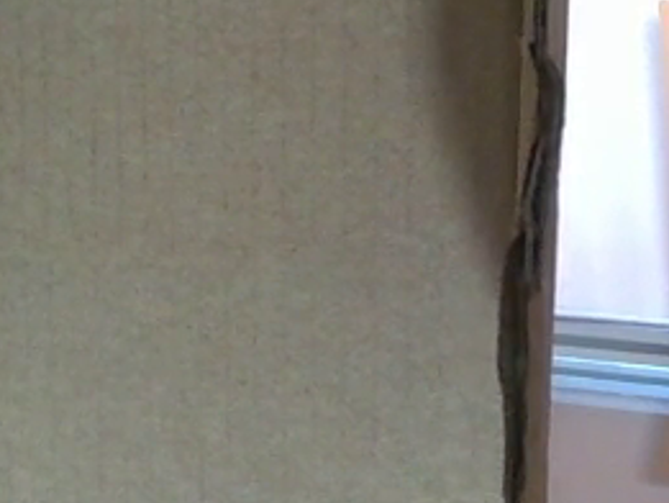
The estimated depth of pixel (578, 211) from the camera is 57.5 centimeters.
Along the camera's viewing axis, pixel (598, 432) is 60.6 centimeters out.
The camera is separated from pixel (590, 327) by 62.9 centimeters.
From the look of it, pixel (588, 144) is 53.9 centimeters from the camera.
